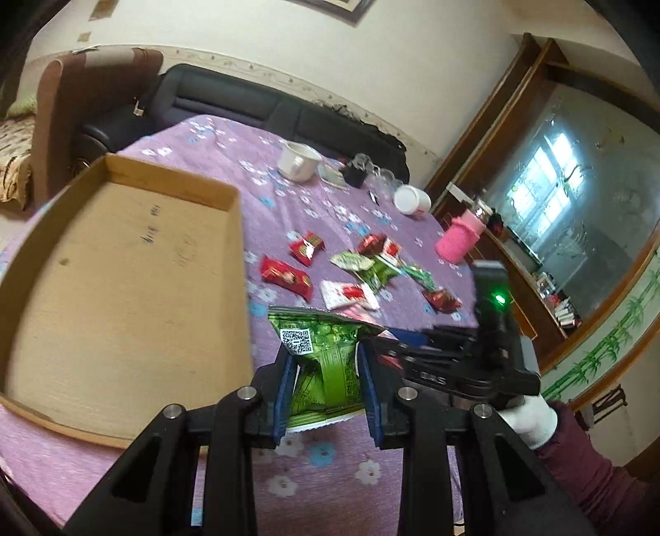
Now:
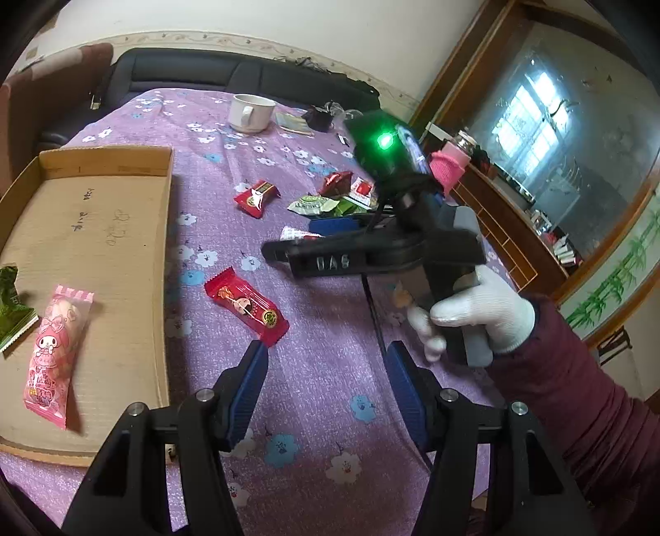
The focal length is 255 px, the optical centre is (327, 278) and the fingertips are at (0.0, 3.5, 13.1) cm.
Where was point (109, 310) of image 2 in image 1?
[182, 325]
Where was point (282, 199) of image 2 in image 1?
[326, 252]
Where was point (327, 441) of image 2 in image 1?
[357, 450]
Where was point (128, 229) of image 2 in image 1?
[197, 254]
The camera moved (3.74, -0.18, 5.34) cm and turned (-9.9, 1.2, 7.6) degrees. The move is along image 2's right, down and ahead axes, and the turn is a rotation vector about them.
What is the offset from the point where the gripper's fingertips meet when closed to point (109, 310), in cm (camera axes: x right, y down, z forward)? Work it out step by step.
Match in image 1: (182, 325)
Lens distortion: too large to triangulate
Depth by eye ≈ 12.9 cm
Right of the camera ≈ -15.3 cm
Down from the camera ≈ 2.2 cm
From the fingertips = (right, down, depth) − fingertips = (-15.3, 2.2, 12.9) − (0.0, 3.5, 13.1) = (-15.3, -1.3, -0.2) cm
Is that point where the fingertips would close? no
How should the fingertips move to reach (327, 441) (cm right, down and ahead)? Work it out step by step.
Match in image 1: (357, 450)
Lens distortion: too large to triangulate
Depth by eye ≈ 14.2 cm
Right of the camera ≈ 0.0 cm
Down from the camera ≈ 10.6 cm
From the fingertips = (right, down, depth) − fingertips = (0.0, 10.6, 14.2) − (0.0, 3.5, 13.1) = (0.0, 7.1, 1.1) cm
Is that point where the fingertips would close? no
